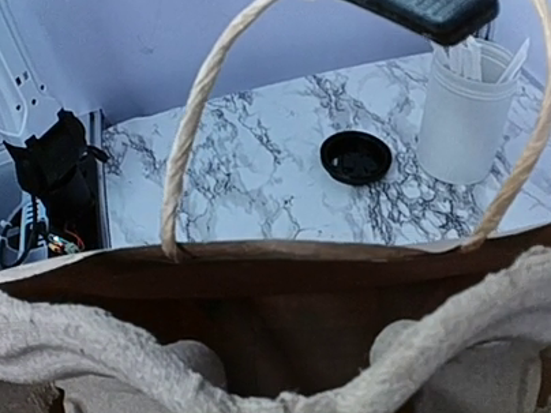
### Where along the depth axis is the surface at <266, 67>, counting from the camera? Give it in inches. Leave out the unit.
30.0

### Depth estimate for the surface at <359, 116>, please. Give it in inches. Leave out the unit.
26.3

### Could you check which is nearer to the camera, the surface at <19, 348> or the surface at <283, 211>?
surface at <19, 348>

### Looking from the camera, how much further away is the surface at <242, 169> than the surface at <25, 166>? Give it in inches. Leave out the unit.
5.6

